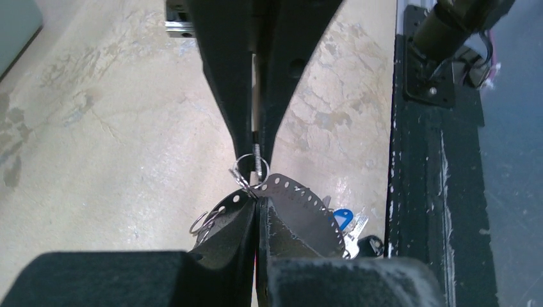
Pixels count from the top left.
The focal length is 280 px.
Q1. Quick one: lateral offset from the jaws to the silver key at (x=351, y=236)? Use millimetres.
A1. 86 millimetres right

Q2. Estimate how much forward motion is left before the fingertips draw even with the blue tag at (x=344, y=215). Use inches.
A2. 2.4 inches

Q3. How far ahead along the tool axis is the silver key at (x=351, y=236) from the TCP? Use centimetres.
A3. 4.4 centimetres

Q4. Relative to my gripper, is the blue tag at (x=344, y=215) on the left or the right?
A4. right

